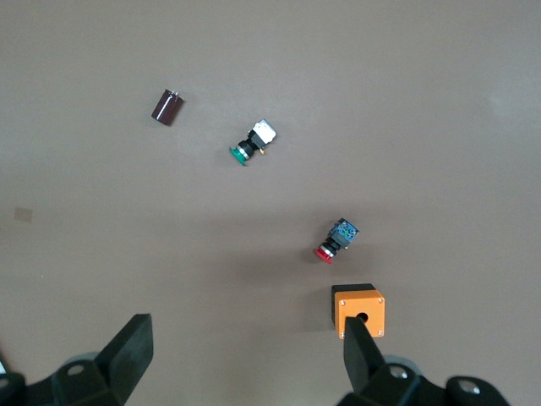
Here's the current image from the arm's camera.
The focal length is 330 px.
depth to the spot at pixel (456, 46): 54.3 cm
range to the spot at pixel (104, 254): 58.2 cm
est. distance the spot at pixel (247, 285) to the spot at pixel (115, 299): 24.3 cm
